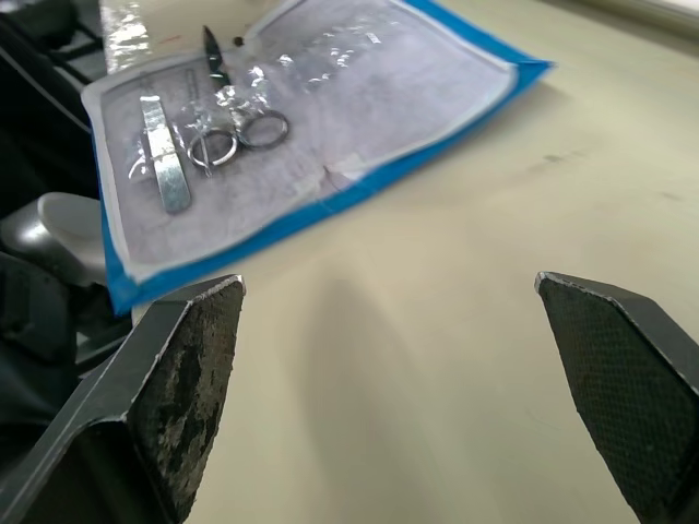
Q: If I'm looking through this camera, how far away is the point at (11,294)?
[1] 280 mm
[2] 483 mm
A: 1
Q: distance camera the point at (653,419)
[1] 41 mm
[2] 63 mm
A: 2
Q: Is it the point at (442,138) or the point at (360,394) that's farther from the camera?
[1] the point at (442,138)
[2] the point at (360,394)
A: 1
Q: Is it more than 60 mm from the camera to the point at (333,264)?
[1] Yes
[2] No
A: 1
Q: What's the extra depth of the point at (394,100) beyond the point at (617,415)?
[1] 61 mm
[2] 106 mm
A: 2
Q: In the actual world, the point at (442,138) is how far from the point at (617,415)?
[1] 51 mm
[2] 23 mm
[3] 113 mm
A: 3
